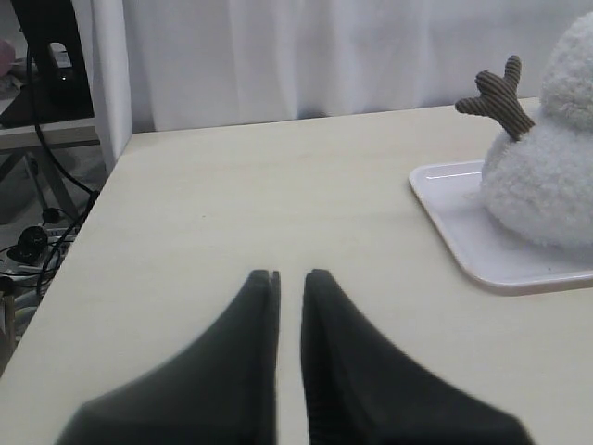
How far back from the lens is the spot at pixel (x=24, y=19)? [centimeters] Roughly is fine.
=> 70 cm
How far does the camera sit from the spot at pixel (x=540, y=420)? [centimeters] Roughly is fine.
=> 27 cm
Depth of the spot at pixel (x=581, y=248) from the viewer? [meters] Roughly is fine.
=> 0.38 m
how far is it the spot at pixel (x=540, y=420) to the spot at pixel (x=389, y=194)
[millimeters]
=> 268 mm
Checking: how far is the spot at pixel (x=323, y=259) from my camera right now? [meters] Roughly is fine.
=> 0.42 m
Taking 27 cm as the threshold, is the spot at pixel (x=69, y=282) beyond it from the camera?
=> Yes
